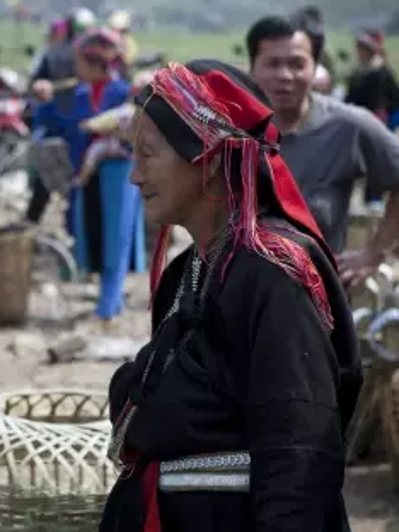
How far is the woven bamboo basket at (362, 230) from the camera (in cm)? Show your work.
Edge pixels: (364, 206), (364, 247)
Actual size ≈ 27.6 cm
Size in the image = 247 - 206 = 41 px
Focal length ≈ 1340 px
Depth = focal length * actual size / size in the image = 1340 * 27.6 / 41 = 902.0 cm
